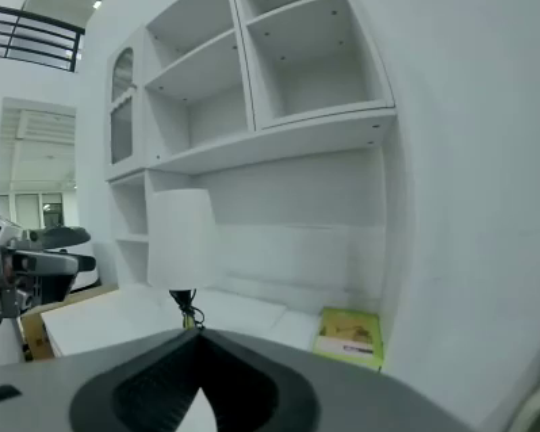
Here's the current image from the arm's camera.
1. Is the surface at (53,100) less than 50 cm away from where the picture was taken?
No.
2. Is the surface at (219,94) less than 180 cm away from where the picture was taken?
Yes.
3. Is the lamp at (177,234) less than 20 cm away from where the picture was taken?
No.
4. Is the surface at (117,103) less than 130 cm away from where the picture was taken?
Yes.
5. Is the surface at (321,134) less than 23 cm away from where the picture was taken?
No.
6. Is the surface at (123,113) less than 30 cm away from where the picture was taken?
No.
